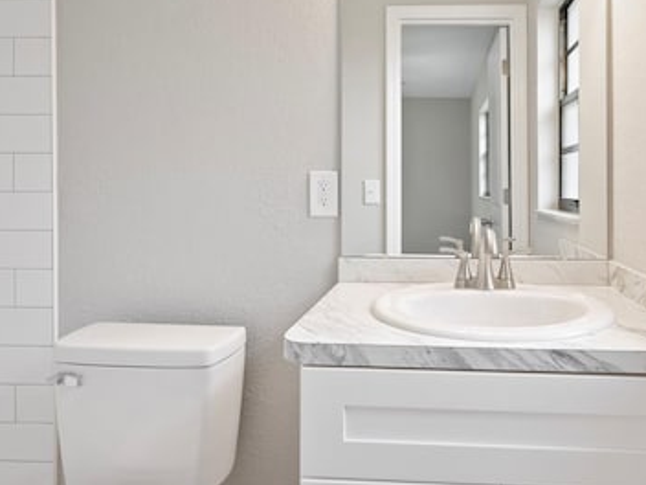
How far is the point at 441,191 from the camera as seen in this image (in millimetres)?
1534

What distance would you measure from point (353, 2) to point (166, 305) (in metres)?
1.01

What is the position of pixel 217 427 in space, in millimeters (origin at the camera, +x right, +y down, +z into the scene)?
(-244, 446, 1491)

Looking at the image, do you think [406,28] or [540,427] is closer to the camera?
[540,427]

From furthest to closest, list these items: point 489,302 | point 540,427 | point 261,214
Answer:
point 261,214 > point 489,302 > point 540,427

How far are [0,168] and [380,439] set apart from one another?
1359 mm

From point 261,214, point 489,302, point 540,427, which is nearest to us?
point 540,427

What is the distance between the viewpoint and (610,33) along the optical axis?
51.8 inches

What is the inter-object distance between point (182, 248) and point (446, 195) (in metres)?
0.77

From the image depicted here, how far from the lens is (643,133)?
1.16 meters

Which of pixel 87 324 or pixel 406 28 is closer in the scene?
pixel 406 28

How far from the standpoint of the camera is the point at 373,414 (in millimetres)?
1066

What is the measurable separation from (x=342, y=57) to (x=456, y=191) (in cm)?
49

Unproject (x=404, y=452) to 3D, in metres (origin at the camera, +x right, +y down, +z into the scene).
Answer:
(0.16, 0.38, 1.05)

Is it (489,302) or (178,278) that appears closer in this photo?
(489,302)

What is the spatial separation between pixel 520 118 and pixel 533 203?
24cm

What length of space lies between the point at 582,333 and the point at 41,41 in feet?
5.36

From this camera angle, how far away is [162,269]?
1713mm

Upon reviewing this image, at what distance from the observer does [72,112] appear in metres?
1.72

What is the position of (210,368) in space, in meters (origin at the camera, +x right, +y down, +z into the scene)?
(-0.26, 0.30, 1.45)

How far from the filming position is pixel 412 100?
1509 mm

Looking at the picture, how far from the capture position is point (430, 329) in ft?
3.53

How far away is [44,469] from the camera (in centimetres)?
182
